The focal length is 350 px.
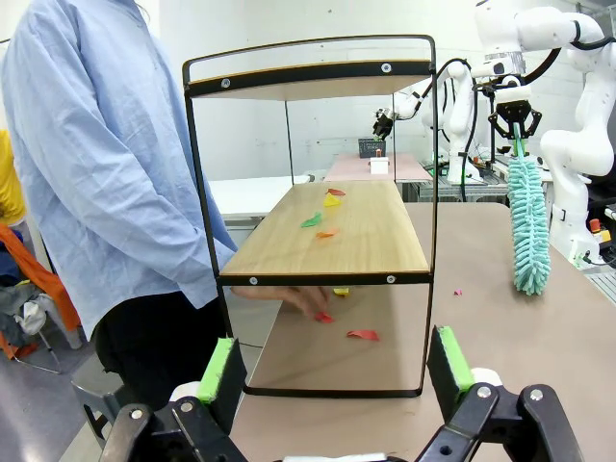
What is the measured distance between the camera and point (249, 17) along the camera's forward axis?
9.646ft

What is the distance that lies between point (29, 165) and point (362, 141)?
7.790 ft

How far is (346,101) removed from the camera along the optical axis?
321.2cm

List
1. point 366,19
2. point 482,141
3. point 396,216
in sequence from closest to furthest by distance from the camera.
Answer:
1. point 396,216
2. point 482,141
3. point 366,19

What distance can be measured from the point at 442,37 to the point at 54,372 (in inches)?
163.20

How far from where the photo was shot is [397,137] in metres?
2.96

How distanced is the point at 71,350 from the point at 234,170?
6.248ft

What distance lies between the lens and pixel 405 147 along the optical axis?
297.7cm

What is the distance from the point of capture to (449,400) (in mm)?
103

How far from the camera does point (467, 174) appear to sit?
1.85m

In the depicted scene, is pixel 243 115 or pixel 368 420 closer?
pixel 368 420

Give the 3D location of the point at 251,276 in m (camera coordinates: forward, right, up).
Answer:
(0.322, -0.060, -0.026)

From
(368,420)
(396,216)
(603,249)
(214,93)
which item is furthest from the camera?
(603,249)

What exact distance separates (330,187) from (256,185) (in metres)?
0.95

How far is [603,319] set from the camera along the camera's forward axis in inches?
16.56

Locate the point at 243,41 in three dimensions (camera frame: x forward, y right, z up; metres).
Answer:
(2.887, -0.694, 1.989)

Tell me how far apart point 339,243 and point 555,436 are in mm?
313

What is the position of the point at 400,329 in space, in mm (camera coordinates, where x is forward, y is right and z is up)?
(479, 123, -116)

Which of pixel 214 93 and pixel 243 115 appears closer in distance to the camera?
pixel 214 93

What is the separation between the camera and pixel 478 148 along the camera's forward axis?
241.3 centimetres

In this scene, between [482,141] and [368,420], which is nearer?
[368,420]

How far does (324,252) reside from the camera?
353 millimetres
